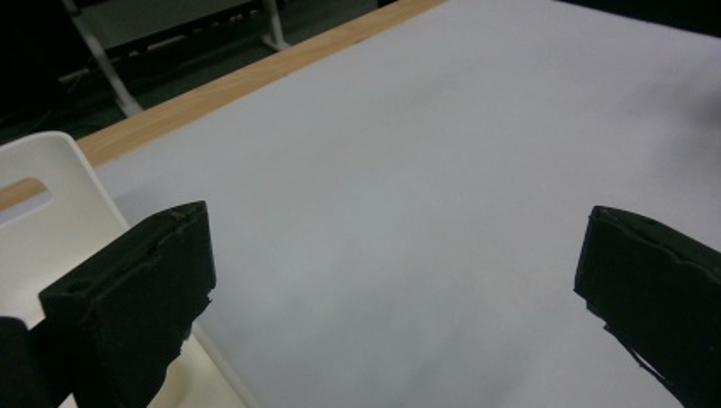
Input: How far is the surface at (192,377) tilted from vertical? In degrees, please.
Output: 88°
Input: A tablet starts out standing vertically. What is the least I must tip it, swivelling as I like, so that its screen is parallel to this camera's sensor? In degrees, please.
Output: 48°
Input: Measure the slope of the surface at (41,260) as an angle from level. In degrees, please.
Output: 78°
